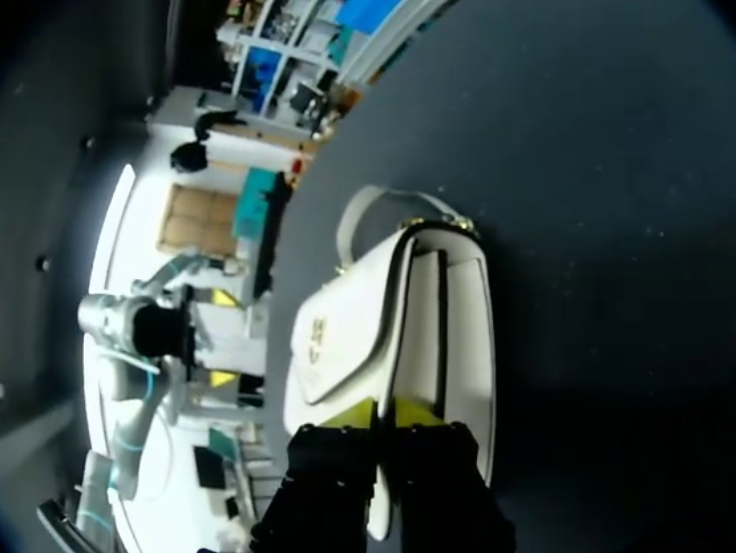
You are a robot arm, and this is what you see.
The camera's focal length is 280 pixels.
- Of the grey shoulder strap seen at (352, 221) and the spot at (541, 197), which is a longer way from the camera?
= grey shoulder strap seen at (352, 221)
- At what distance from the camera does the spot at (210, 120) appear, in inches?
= 100.2
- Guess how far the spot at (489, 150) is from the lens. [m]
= 0.157
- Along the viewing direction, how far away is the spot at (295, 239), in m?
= 0.599
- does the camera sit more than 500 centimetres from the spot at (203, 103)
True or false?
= false
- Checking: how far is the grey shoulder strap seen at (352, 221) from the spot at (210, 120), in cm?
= 338.3
